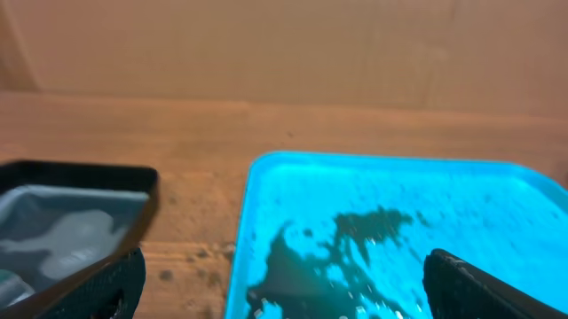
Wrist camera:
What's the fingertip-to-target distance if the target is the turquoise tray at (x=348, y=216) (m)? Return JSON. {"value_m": 0.250}
